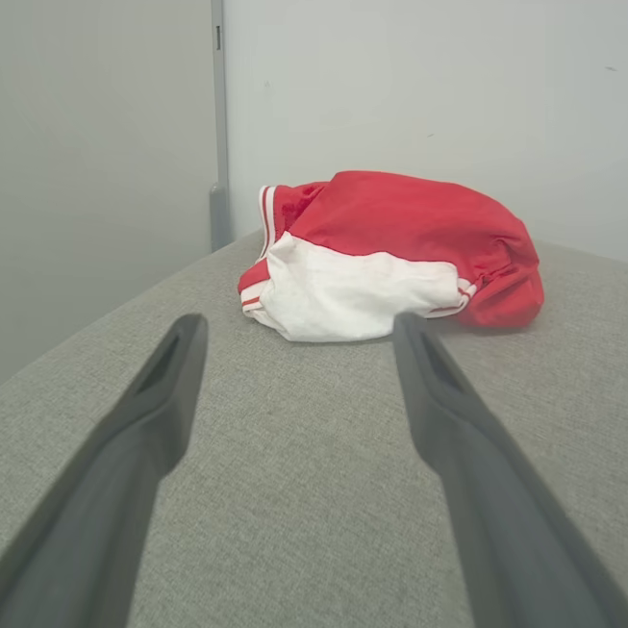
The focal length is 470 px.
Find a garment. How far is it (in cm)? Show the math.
Location: (396, 233)
Edge pixels: (253, 265), (531, 240)
Span in the image = sqrt((531 - 253)^2 + (265 - 240)^2) = 279 px
Actual span ≈ 19.0 cm
Distance from the camera = focal length * actual span / span in the image = 470 * 19.0 / 279 = 32.0 cm
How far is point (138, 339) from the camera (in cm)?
33.6
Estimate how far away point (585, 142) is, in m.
0.601
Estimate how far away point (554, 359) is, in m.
0.308
